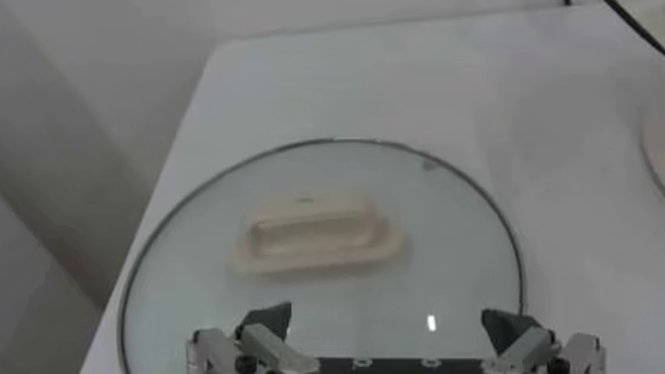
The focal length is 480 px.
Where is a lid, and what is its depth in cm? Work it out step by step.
Pixel: (391, 259)
Opposite edges: (119, 346), (498, 210)
Span in pixels = √((498 − 119)² + (346 − 210)²) = 403 px
Actual span ≈ 28.4 cm
Distance from the camera = focal length × actual span / span in pixels = 480 × 28.4 / 403 = 33.8 cm
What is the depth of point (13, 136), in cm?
68.2
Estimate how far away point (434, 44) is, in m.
0.551
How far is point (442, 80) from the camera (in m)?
0.499
